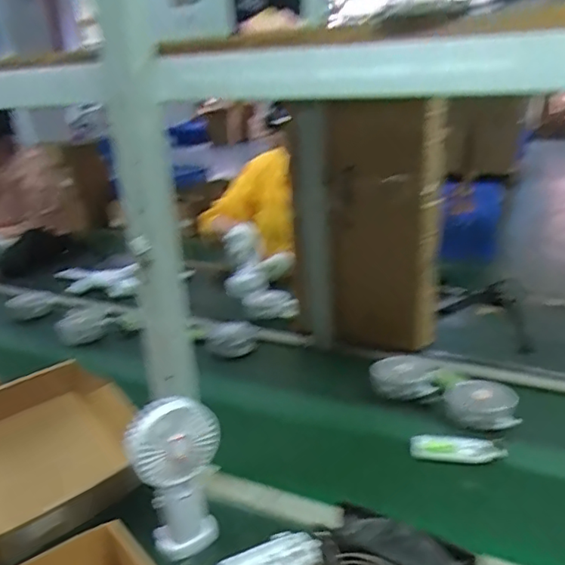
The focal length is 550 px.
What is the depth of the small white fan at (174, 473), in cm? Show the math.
Endpoints: (159, 398), (207, 547)
Real size ≈ 17.0 cm
Size in pixels = √((207 − 159)² + (547 − 398)²) = 157 px
Depth = focal length × real size ÷ size in pixels = 550 × 17.0 ÷ 157 = 59.6 cm
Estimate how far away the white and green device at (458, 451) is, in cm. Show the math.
Endpoints: (410, 445), (508, 453)
Real size ≈ 13.7 cm
Size in pixels = √((508 − 410)² + (453 − 445)²) = 98 px
Depth = focal length × real size ÷ size in pixels = 550 × 13.7 ÷ 98 = 76.9 cm
